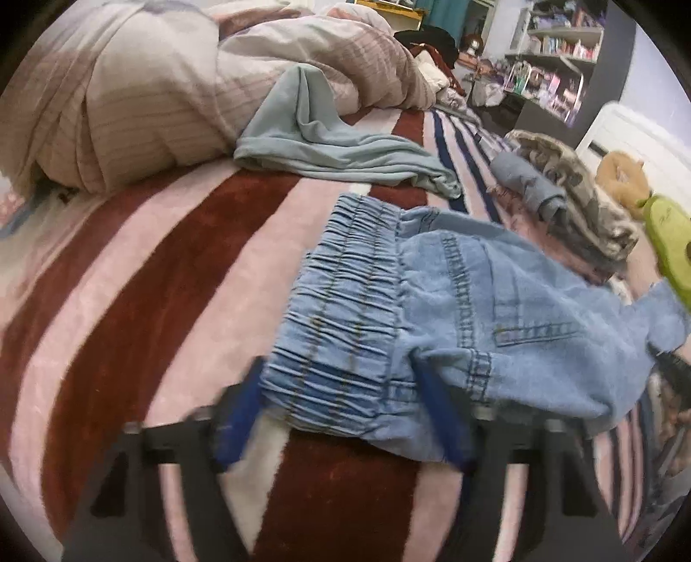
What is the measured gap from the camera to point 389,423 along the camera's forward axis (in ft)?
0.36

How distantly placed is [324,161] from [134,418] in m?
0.30

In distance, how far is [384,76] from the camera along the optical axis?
0.46 meters

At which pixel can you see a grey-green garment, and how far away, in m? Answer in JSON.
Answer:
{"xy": [337, 146], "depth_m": 0.314}

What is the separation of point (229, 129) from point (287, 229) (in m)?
0.14

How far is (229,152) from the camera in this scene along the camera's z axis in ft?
0.87

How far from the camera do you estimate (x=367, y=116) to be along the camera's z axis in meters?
0.55

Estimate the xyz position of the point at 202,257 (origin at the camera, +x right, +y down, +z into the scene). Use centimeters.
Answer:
(-10.6, -2.6, 17.9)

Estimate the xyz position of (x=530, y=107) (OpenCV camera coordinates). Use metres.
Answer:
(0.958, -0.944, 0.848)

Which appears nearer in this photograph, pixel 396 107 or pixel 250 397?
pixel 250 397

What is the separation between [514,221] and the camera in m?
0.33

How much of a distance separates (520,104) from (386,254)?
4.975 ft

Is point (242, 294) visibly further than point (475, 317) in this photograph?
Yes

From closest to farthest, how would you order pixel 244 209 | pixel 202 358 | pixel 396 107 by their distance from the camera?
pixel 202 358
pixel 244 209
pixel 396 107

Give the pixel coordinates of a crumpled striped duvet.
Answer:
(151, 95)

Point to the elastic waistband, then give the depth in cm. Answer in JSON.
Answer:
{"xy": [345, 311], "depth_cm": 13.5}

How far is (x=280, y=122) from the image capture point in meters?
0.26

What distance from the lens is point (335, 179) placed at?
0.952ft

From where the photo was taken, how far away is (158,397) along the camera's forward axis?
0.371 ft

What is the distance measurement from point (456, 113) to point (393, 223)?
5.954 feet
